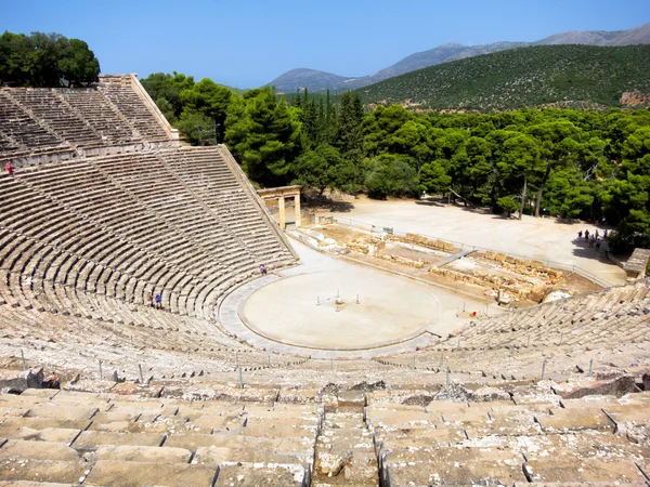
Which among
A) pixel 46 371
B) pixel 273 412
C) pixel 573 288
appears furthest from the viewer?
pixel 573 288

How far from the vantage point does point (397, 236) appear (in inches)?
1216

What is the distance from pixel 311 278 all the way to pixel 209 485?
19604 mm

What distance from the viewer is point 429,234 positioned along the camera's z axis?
31719 millimetres

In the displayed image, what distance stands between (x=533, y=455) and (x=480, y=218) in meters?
34.9

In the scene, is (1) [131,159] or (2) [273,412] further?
(1) [131,159]

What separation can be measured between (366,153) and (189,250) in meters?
30.3

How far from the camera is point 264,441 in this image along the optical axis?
15.0 ft

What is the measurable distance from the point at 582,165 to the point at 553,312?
2948 cm

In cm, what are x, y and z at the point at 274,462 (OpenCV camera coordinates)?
(-45, 195, 404)

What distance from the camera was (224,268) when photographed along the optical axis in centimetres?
2300

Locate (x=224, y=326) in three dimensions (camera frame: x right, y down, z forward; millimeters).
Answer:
(-4045, 3346, 18359)

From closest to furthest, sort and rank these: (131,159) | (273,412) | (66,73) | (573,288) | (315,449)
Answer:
1. (315,449)
2. (273,412)
3. (573,288)
4. (131,159)
5. (66,73)

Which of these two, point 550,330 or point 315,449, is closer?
point 315,449

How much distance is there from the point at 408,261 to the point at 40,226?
58.4 ft

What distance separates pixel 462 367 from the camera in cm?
1166

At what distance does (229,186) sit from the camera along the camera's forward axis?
94.2 feet

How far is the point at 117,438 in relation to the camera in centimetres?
471

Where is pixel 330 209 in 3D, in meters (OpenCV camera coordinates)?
(0.52, -2.96, 39.41)

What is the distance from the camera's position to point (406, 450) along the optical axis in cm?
422

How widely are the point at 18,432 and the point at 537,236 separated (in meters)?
32.2

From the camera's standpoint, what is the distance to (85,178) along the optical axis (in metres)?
23.6
